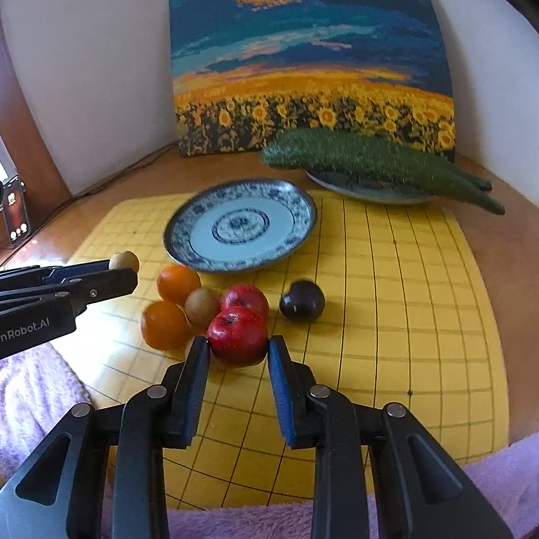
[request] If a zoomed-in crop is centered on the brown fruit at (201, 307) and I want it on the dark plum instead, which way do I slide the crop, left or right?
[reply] right
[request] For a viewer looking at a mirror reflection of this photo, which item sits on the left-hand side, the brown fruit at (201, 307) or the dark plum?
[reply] the dark plum
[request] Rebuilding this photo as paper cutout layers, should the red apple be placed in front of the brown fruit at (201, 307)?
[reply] yes
